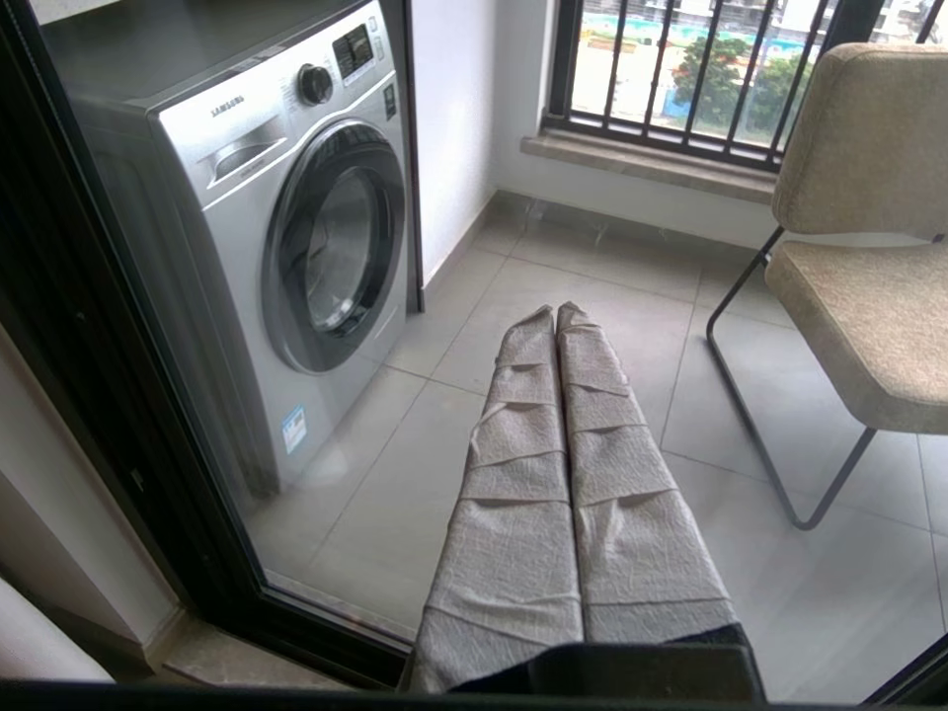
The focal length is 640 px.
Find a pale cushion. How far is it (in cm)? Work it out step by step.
Pixel: (917, 117)
Edge pixels: (911, 233), (915, 44)
Size in the image = sqrt((915 - 911)**2 + (233 - 44)**2) = 189 px
Real size ~ 40.4 cm
Distance = focal length * real size / size in the image = 640 * 40.4 / 189 = 136.8 cm
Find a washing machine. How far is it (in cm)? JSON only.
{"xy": [233, 92], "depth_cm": 86.4}
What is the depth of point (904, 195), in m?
1.39
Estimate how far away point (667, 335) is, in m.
1.74
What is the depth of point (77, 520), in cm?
84.3
